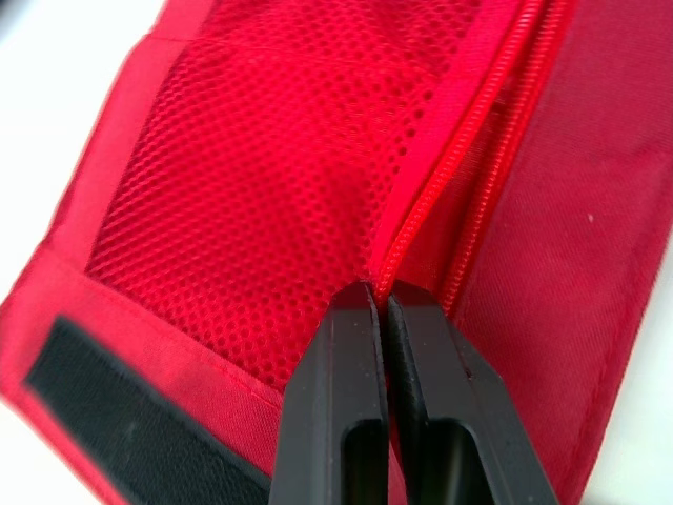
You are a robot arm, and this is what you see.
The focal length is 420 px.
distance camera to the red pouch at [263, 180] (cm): 12
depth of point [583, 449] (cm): 9
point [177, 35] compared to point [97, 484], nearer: point [97, 484]
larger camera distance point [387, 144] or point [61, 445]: point [61, 445]
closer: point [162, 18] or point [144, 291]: point [144, 291]
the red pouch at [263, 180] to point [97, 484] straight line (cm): 10
